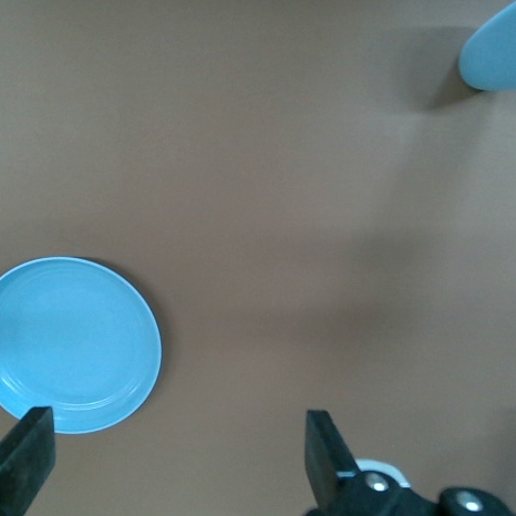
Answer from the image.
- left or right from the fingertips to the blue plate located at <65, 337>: Left.
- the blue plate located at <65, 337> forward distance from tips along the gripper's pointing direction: 30.0 centimeters.
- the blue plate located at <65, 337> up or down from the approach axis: Down.
